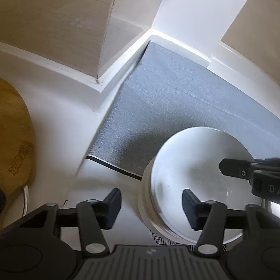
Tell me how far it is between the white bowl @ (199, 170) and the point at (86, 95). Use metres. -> Best guess: 0.185 m.
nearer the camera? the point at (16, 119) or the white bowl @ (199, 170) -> The white bowl @ (199, 170), I think.
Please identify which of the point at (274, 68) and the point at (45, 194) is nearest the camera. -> That's the point at (45, 194).
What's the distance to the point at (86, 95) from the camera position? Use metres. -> Depth: 0.266 m.
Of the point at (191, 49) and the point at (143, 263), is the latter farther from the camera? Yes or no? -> no
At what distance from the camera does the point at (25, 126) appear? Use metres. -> Maybe 0.232 m.
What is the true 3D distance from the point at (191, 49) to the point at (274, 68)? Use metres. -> That's roughly 0.296 m.
